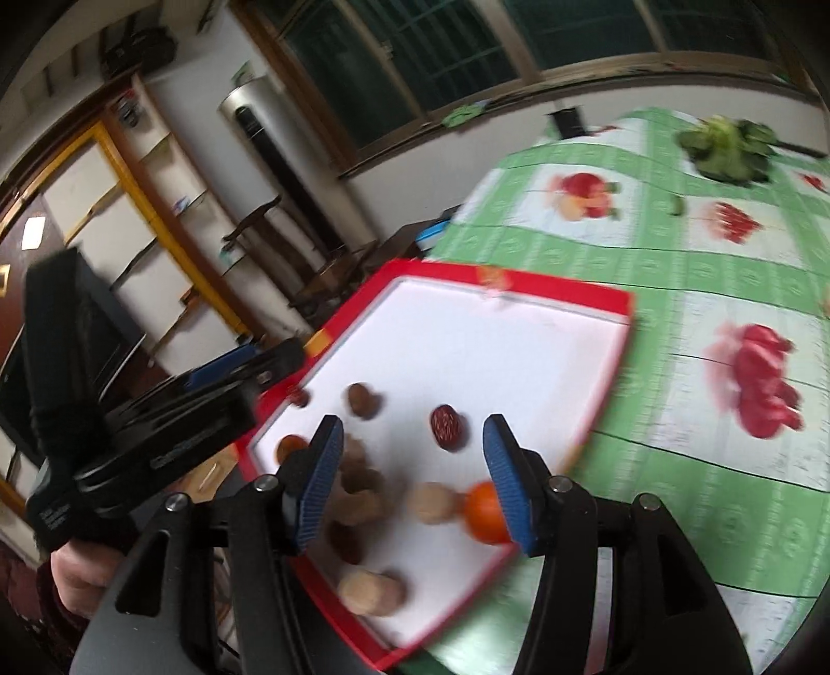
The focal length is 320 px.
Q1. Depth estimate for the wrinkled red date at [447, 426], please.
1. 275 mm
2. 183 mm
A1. 2

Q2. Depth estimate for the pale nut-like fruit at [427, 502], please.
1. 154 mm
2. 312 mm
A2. 1

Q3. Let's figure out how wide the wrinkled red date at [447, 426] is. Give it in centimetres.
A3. 2.0 cm.

